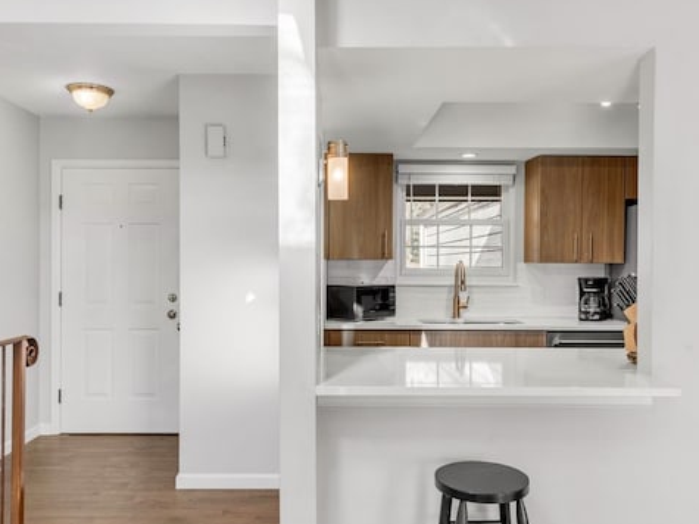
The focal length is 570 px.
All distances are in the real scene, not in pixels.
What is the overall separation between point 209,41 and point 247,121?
0.64 meters

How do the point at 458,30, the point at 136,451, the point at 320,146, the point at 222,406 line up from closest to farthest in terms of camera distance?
the point at 458,30 < the point at 320,146 < the point at 222,406 < the point at 136,451

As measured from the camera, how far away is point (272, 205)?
3.37 meters

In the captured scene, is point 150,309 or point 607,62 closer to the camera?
point 607,62

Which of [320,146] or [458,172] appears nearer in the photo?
[320,146]

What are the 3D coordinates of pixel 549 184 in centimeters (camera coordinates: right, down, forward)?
(147, -57, 431)

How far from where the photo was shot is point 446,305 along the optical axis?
15.2 ft

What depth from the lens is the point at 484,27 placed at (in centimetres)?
202

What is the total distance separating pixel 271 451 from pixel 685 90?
2730 millimetres

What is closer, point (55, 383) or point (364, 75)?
point (364, 75)

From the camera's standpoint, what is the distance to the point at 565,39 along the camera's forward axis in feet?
6.68

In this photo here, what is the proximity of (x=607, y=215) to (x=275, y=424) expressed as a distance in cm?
282

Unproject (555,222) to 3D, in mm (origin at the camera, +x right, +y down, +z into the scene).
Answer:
(1511, -290, 4316)

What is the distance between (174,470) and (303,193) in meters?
2.57

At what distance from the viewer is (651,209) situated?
2083 mm

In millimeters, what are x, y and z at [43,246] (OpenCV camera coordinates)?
(-2361, -119, 4293)

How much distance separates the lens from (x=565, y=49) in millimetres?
2047

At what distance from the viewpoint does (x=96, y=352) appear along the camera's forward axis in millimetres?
4335

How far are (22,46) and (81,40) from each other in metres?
0.41

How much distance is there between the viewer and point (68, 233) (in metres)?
4.31

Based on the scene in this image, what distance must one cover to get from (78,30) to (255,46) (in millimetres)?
1001

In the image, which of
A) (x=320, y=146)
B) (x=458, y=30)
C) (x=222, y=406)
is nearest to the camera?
(x=458, y=30)

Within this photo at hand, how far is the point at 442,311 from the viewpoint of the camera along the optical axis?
15.1 feet
